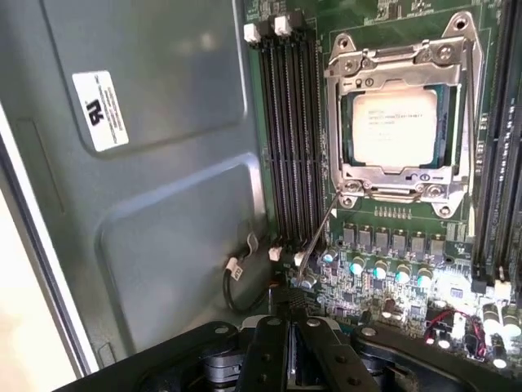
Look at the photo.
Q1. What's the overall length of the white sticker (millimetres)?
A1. 30

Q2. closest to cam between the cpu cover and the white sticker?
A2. white sticker

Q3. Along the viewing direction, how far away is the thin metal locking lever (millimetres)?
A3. 218

